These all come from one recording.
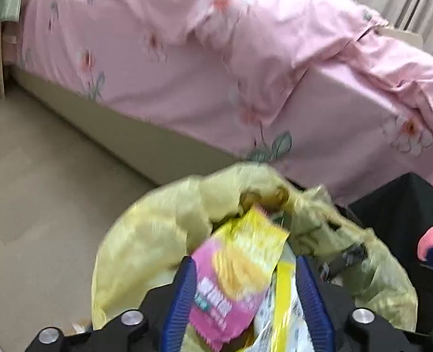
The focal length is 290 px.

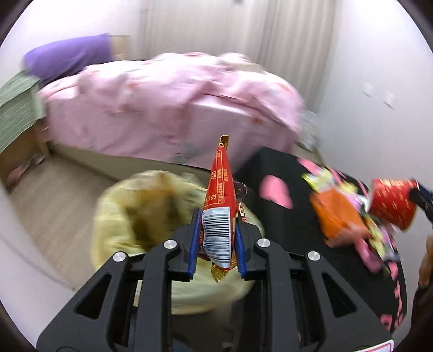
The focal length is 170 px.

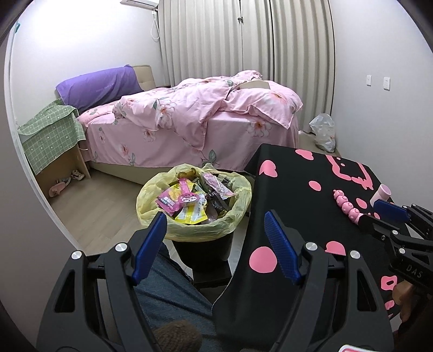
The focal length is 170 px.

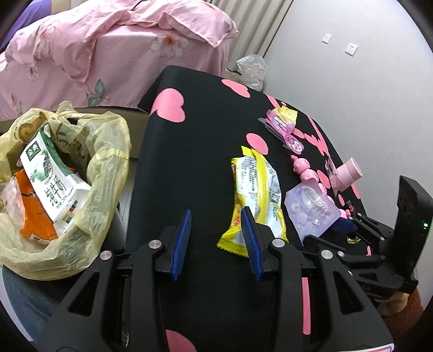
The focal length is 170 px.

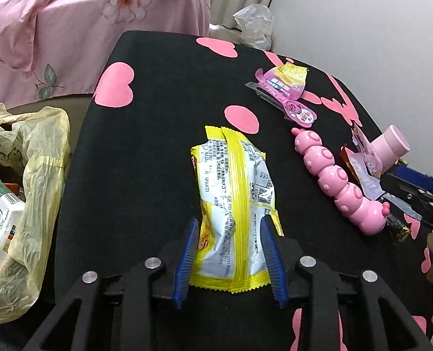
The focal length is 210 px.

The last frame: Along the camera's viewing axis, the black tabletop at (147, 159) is 0.155 meters out.
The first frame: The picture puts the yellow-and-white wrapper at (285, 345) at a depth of 0.175 meters.
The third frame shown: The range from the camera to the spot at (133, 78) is 1.818 meters.
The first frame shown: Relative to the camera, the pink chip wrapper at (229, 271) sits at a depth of 0.202 meters.
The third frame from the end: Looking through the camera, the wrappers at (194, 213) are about 0.365 meters away.
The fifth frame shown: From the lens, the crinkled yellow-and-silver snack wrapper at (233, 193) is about 0.134 meters away.
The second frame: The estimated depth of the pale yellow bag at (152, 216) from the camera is 0.262 meters.
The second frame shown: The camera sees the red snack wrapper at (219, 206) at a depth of 0.103 meters.
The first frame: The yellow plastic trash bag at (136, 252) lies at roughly 0.185 meters from the camera.
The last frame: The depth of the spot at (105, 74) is 0.193 meters.
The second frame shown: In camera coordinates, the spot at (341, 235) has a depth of 0.212 meters.
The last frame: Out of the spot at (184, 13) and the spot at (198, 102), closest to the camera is the spot at (198, 102).
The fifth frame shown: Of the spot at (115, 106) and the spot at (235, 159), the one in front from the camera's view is the spot at (235, 159).
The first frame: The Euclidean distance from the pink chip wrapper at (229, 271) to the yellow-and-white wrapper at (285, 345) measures 0.070 meters.
